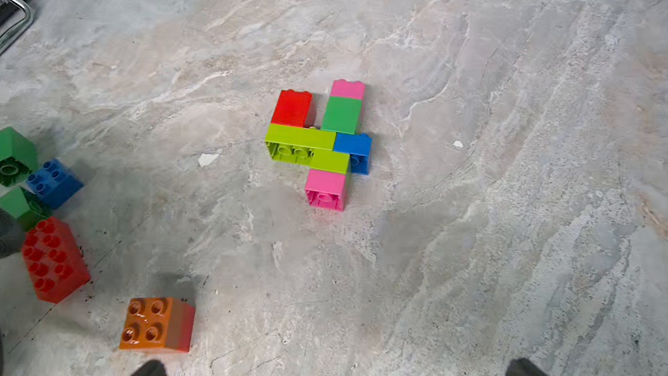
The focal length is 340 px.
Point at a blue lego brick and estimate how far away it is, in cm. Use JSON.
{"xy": [53, 183], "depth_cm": 32.1}
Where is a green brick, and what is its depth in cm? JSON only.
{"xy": [5, 152], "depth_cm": 32.9}
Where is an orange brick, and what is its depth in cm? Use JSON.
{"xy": [158, 327], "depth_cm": 23.3}
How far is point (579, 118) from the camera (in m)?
0.348
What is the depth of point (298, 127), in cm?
31.8
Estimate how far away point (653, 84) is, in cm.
36.3
